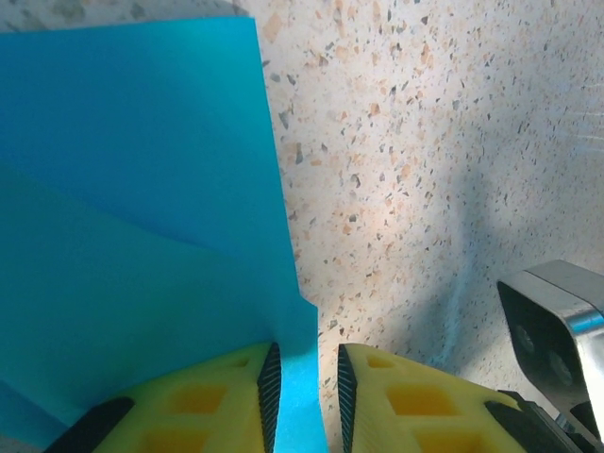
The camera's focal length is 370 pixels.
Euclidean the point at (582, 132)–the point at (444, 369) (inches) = 7.1
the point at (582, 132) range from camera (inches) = 9.2
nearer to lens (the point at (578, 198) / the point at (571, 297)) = point at (571, 297)
